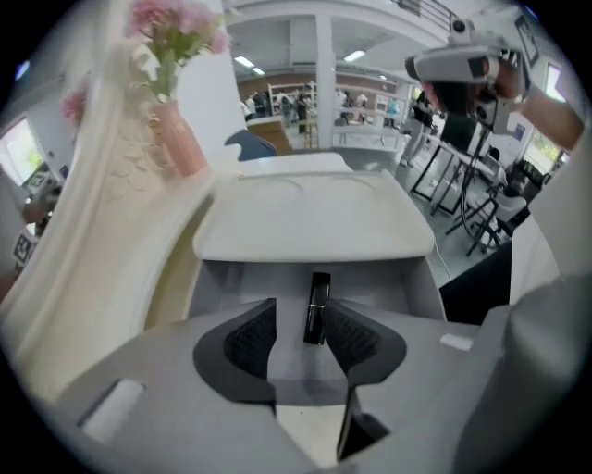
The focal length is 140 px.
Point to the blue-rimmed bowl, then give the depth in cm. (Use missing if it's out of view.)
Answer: missing
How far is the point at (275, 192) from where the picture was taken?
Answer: 18cm
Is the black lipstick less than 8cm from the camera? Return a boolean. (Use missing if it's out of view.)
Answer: False
